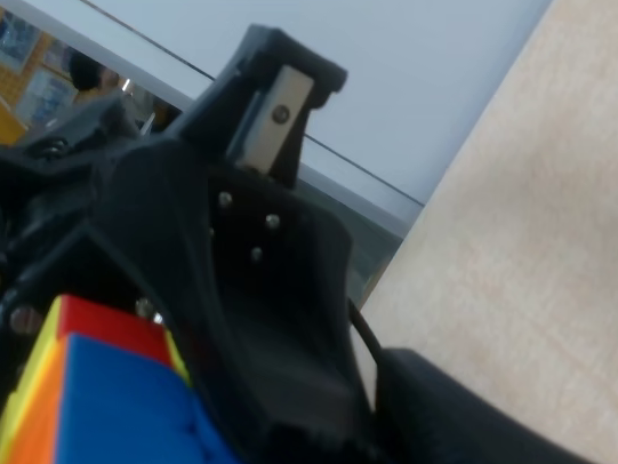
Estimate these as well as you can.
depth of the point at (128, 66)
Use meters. Maybe 0.589 m.
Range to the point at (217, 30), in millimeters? Close to 569 mm.
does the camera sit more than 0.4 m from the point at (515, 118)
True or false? true
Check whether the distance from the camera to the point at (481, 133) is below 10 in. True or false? false
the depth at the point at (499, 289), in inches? I'd say 19.1 in.
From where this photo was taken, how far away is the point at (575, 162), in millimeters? 471 mm, roughly.
